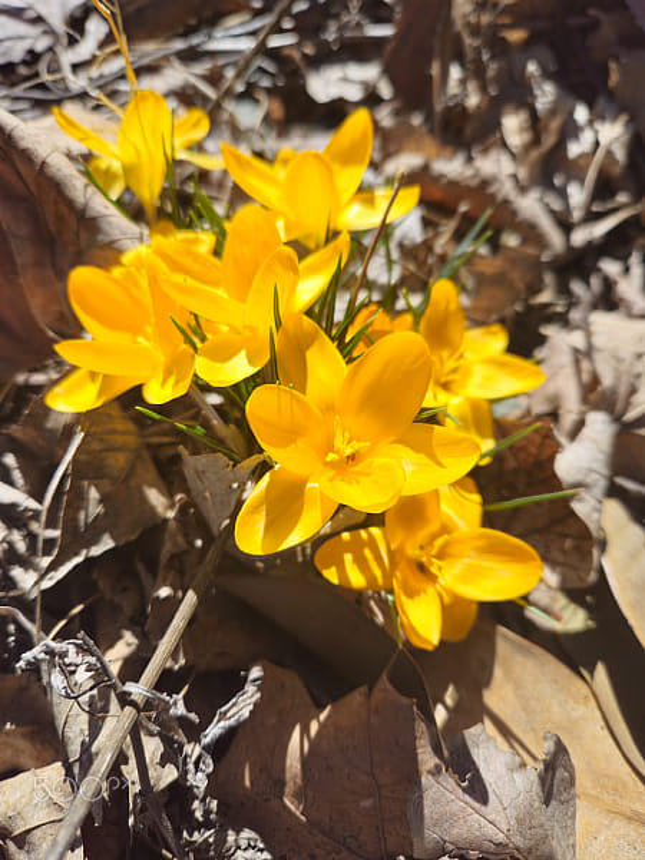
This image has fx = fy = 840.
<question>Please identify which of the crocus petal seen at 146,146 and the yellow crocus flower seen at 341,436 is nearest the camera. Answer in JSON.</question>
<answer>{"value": "yellow crocus flower"}</answer>
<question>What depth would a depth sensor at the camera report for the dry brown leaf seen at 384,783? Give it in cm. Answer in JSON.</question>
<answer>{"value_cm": 18.1}</answer>
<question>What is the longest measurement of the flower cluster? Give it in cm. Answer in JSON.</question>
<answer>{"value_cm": 13.9}</answer>
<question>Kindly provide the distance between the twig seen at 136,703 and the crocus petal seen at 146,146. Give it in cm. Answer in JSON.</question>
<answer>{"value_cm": 12.6}</answer>
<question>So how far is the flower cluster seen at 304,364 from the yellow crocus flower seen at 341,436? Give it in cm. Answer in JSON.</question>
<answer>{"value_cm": 1.7}</answer>
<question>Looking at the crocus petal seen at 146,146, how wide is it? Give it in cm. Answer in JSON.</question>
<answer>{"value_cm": 1.3}</answer>
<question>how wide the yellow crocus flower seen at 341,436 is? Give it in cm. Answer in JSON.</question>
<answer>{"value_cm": 5.0}</answer>
